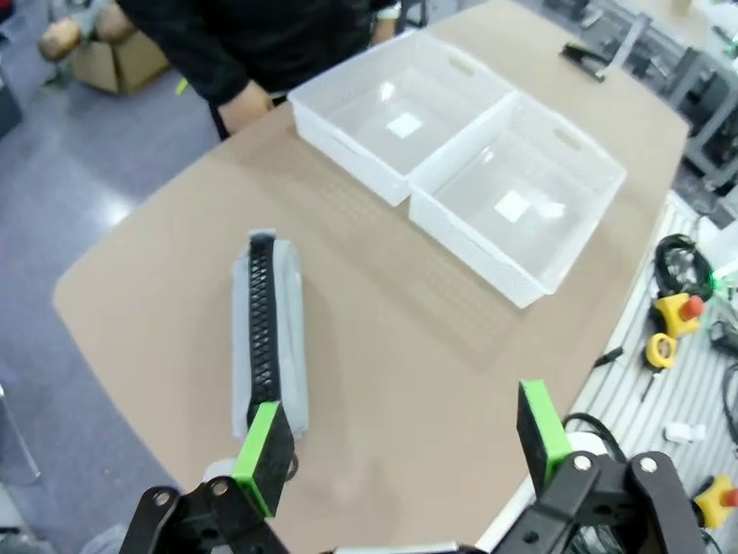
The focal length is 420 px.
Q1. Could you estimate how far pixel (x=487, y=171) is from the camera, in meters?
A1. 0.600 m

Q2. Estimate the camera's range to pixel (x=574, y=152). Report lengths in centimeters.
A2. 58.6 cm

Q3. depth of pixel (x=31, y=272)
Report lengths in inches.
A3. 54.6 in

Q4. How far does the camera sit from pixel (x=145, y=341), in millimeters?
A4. 442 mm

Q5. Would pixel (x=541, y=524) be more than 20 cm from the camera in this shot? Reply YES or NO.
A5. NO

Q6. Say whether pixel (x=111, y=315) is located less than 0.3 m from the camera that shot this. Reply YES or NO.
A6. NO

